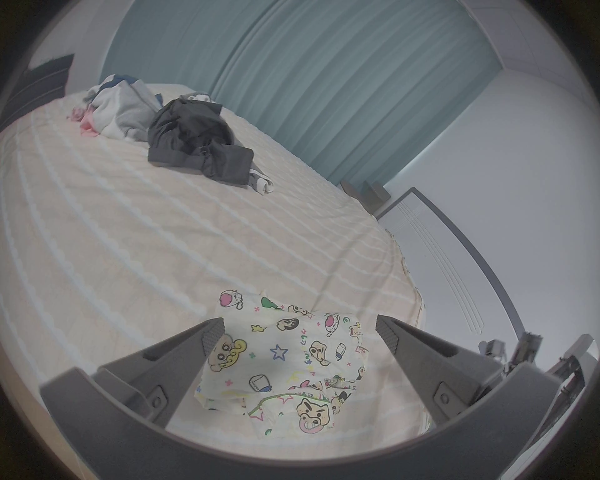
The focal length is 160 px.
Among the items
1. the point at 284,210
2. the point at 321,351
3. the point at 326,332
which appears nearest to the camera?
the point at 321,351

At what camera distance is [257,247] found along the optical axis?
0.356 metres

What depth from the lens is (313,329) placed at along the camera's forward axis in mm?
258

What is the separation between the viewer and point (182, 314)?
0.187 m

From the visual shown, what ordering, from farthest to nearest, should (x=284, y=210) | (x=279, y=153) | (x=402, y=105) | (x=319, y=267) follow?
(x=402, y=105), (x=279, y=153), (x=284, y=210), (x=319, y=267)

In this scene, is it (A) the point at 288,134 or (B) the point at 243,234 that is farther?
(A) the point at 288,134

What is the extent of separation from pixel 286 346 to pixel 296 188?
0.636 metres

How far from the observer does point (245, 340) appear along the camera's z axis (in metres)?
0.175

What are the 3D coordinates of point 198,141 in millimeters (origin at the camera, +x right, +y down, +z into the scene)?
(-278, -271, 357)

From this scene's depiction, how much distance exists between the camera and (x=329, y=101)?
3.335 feet

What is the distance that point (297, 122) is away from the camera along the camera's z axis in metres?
1.149

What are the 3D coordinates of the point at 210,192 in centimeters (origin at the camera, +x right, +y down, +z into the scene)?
(-22.1, -11.6, 36.2)

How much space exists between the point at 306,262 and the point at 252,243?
15.5 centimetres

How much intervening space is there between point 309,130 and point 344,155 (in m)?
0.377

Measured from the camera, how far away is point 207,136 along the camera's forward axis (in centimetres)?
37.7

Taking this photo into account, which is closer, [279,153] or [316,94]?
[279,153]

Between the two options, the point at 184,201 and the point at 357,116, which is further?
the point at 357,116

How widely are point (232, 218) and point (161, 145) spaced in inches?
10.42

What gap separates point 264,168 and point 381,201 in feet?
3.753

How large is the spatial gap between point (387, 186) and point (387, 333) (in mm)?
1706

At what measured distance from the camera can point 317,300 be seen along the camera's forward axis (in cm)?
36.8

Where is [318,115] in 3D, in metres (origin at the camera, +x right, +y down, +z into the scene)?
(0.149, -1.003, 1.101)

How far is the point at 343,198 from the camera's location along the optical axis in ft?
3.531
